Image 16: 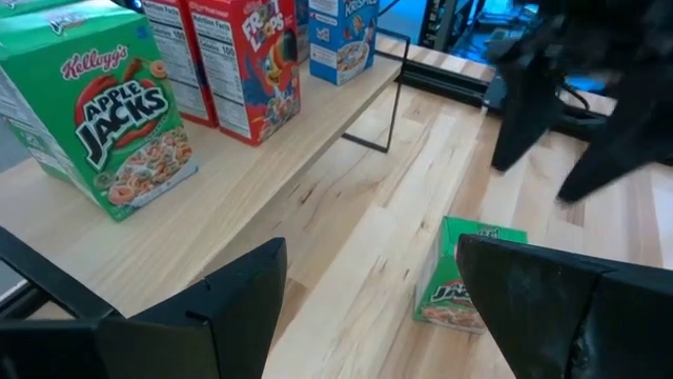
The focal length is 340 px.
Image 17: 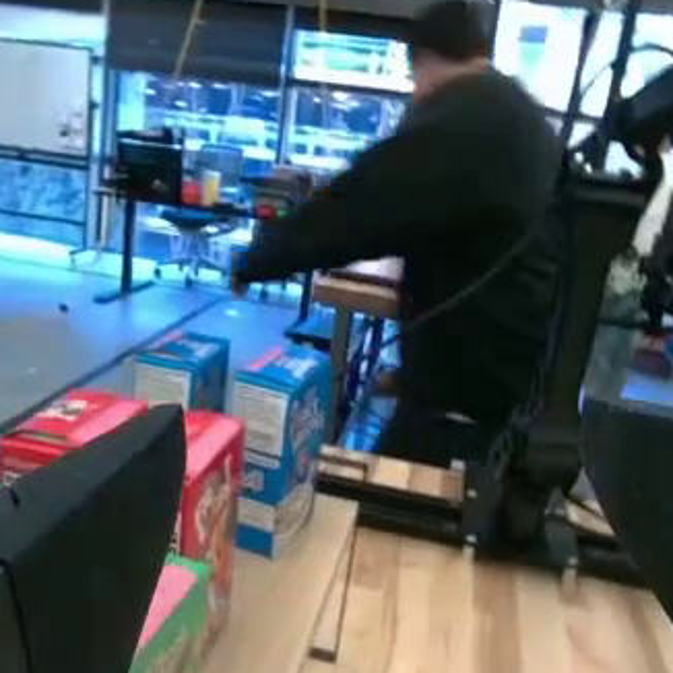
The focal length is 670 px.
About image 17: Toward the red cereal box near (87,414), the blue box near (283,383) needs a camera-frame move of 9.1 cm to the left, 0.6 cm down and 9.2 cm back.
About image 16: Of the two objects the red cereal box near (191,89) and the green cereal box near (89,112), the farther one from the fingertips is the red cereal box.
